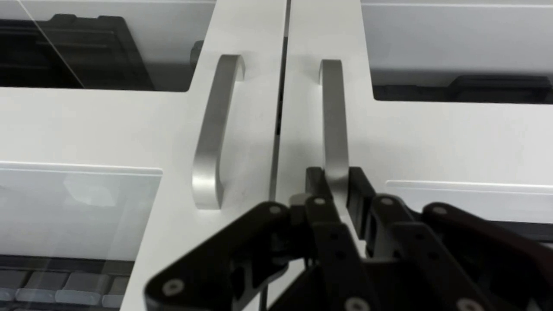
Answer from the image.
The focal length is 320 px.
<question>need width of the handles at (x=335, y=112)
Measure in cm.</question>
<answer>1.3 cm</answer>
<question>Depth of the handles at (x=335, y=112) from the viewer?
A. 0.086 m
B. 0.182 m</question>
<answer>B</answer>
